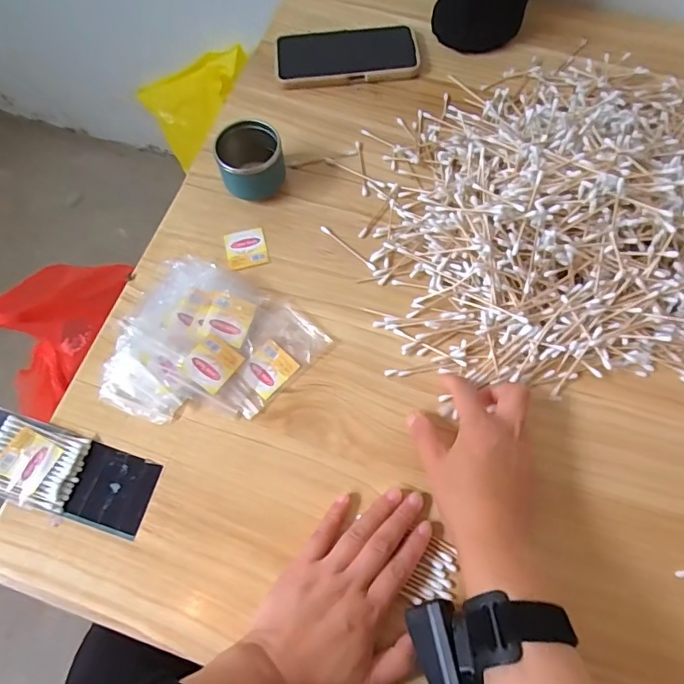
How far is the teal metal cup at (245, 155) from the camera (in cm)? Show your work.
Edges: (251, 119), (251, 201)
Physical size ≈ 8.0 cm
Apparent size = 201 - 119 = 82 px
Focal length ≈ 490 px
Distance from the camera = focal length * physical size / apparent size = 490 * 8.0 / 82 = 47.8 cm
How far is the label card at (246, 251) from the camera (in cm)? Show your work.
Edges: (225, 253), (266, 245)
Physical size ≈ 4.0 cm
Apparent size = sqrt((266 - 225)^2 + (253 - 245)^2) = 42 px
Distance from the camera = focal length * physical size / apparent size = 490 * 4.0 / 42 = 46.7 cm
